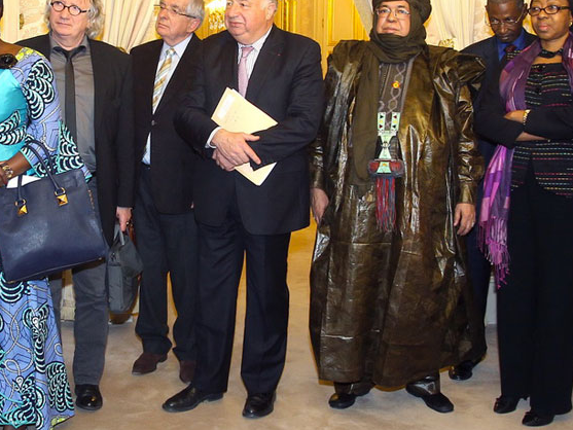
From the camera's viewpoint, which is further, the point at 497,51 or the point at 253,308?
the point at 497,51

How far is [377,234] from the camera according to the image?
12.6 ft

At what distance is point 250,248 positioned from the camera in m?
3.79

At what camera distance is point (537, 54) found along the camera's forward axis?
3820mm

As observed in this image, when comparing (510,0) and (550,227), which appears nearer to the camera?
(550,227)

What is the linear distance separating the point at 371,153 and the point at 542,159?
645mm

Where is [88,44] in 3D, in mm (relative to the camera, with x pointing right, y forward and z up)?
(-844, 3886, 732)

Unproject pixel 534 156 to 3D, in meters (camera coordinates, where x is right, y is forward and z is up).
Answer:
(0.95, 3.75, 0.23)

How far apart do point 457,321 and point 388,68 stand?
114 cm

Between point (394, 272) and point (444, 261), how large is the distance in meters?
0.21

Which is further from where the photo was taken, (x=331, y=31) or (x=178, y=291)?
(x=331, y=31)

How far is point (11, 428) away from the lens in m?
3.42

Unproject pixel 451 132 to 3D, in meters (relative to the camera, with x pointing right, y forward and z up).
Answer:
(0.65, 3.83, 0.33)

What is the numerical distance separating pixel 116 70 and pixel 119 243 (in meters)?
0.78

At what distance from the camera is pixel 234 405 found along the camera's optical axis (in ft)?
13.2

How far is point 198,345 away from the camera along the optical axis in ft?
13.1

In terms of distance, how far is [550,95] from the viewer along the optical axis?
3.72m

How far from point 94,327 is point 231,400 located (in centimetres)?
69

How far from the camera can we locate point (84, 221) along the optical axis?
332 cm

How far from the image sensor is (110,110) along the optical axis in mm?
3904

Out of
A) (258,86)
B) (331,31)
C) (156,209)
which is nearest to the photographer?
(258,86)

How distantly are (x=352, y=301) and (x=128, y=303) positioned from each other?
1.15 meters

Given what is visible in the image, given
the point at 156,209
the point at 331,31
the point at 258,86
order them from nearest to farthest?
the point at 258,86, the point at 156,209, the point at 331,31
